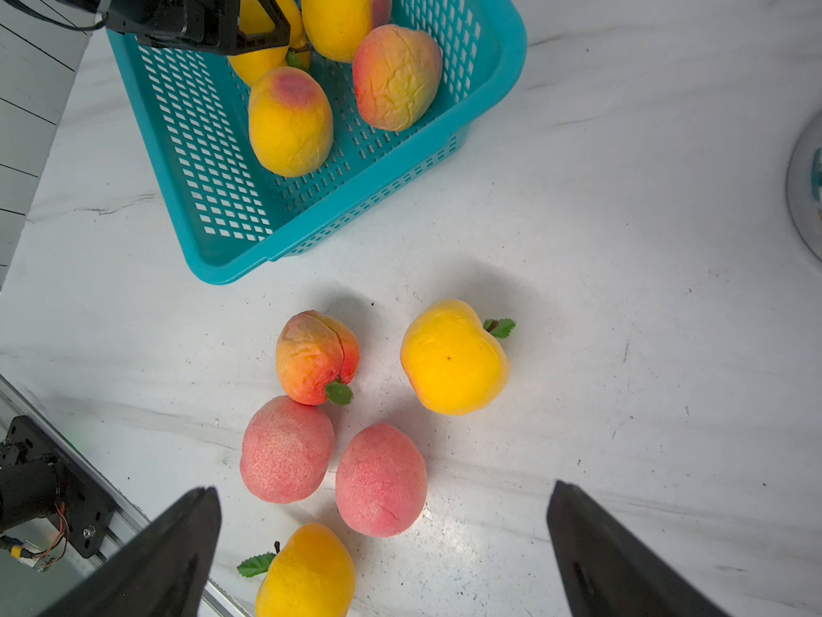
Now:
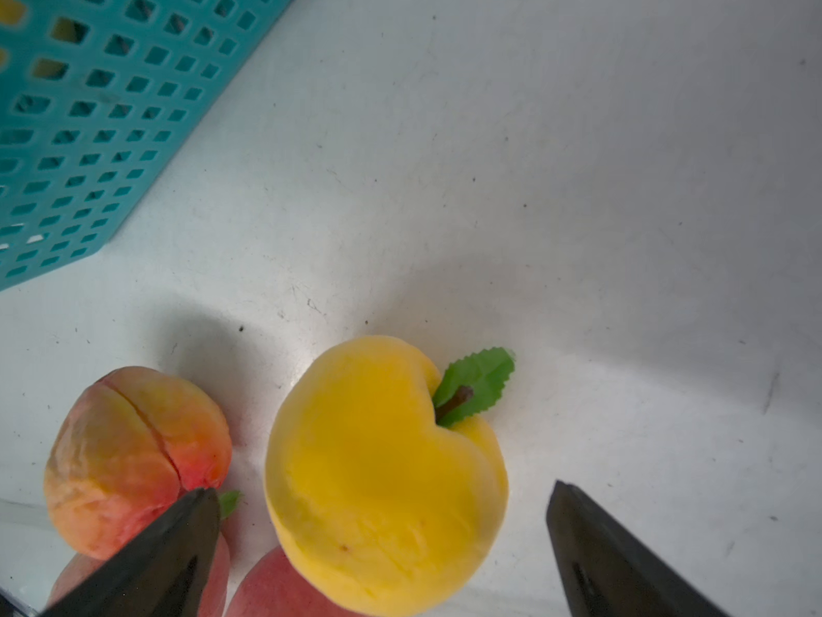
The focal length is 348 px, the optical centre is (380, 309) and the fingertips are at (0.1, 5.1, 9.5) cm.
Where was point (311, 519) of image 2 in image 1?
[435, 347]
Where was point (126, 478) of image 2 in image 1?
[328, 349]
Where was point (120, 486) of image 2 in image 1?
[325, 351]
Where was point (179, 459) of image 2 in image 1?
[346, 351]
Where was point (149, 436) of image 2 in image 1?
[335, 336]
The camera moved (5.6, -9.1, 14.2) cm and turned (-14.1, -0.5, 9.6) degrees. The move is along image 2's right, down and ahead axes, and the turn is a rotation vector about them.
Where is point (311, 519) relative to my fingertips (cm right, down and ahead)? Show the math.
Match in image 1: (435, 347)
Lens distortion: small
Corrected for the turn = (435, 347) rotated by (14.1, 0.5, -9.6) degrees = (437, 251)
Disparity in y = 251 - 519 = -268 px
Pixels from centre = 251 - 309 = -58 px
Depth = (focal length × move down - pixels from centre × move ahead) / disparity = (348 × (-9.1) - (-58) × 14.2) / (-268) = (-3166.8 - (-823.6)) / (-268) = -2343.2 / (-268) = 8.7 cm
Right of the camera ≈ -1.7 cm
Down from the camera ≈ 4.9 cm
Offset = (right, down, depth) - fingertips = (-1.7, 4.9, 8.7) - (0.1, 5.1, 9.5) = (-1.8, -0.2, -0.8) cm
Between the fingers? yes
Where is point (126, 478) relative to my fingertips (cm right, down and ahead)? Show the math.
Match in image 1: (328, 349)
Lens distortion: small
Corrected for the turn = (328, 349) rotated by (14.1, 0.5, -9.6) degrees = (331, 271)
Disparity in y = 271 - 478 = -207 px
Pixels from centre = 271 - 309 = -38 px
Depth = (focal length × move down - pixels from centre × move ahead) / disparity = (348 × (-9.1) - (-38) × 14.2) / (-207) = (-3166.8 - (-539.6)) / (-207) = -2627.2 / (-207) = 12.7 cm
Right of the camera ≈ -9.3 cm
Down from the camera ≈ 5.8 cm
Offset = (right, down, depth) - fingertips = (-9.3, 5.8, 12.7) - (0.1, 5.1, 9.5) = (-9.4, 0.7, 3.2) cm
Between the fingers? no
